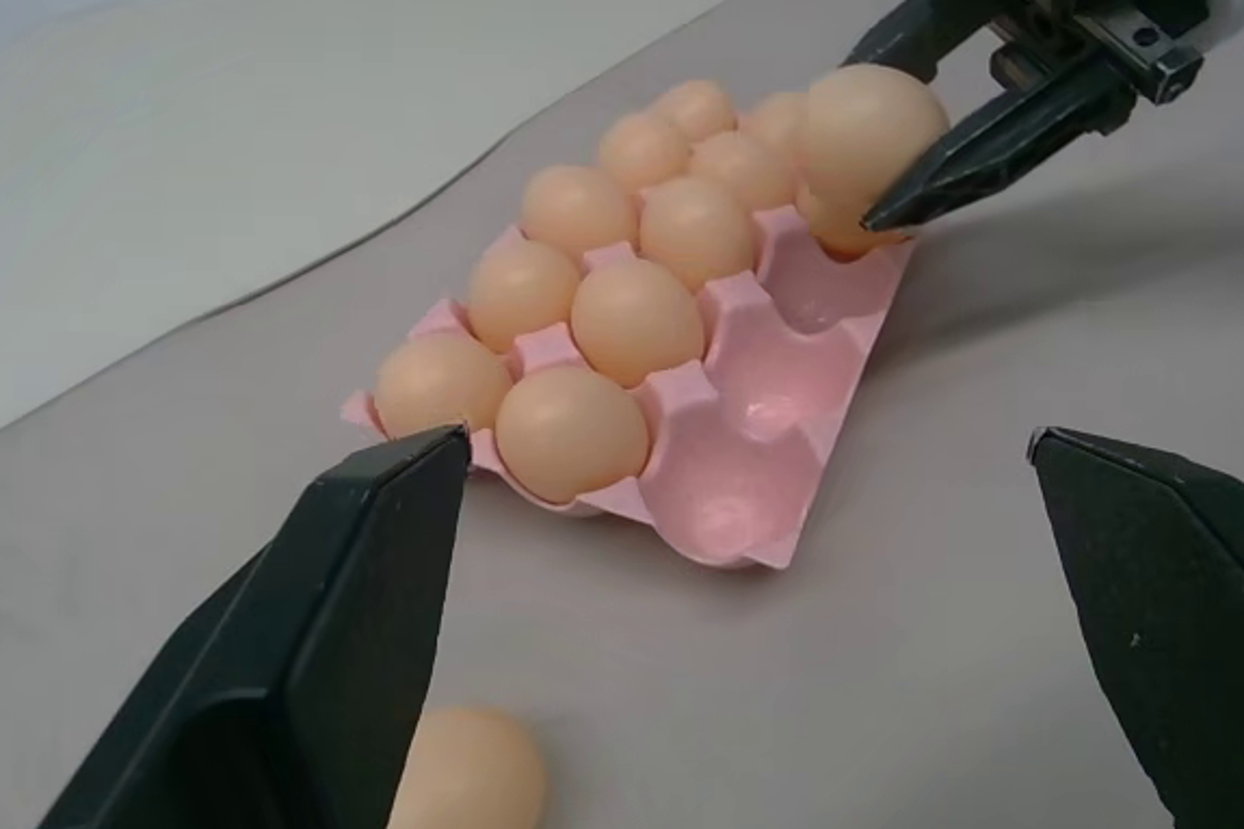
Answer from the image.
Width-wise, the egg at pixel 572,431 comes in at 1.5 in.
